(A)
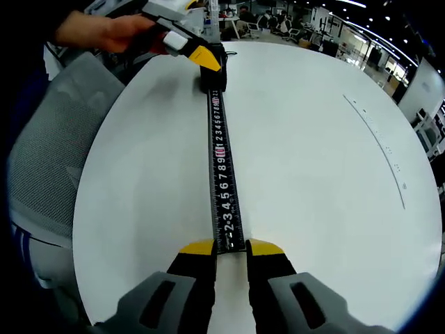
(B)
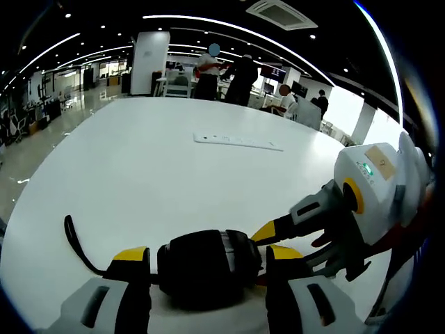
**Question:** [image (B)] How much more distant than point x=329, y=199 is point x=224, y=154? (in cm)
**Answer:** Depth difference is 22.7 centimetres.

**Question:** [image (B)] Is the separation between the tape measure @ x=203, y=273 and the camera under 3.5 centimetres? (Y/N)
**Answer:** N.

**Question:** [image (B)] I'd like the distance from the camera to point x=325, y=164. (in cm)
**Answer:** Estimated at 49.0 centimetres.

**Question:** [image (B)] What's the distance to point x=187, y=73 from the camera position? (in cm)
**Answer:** Close to 237.2 centimetres.

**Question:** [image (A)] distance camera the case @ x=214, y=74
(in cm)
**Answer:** 20.4 centimetres.

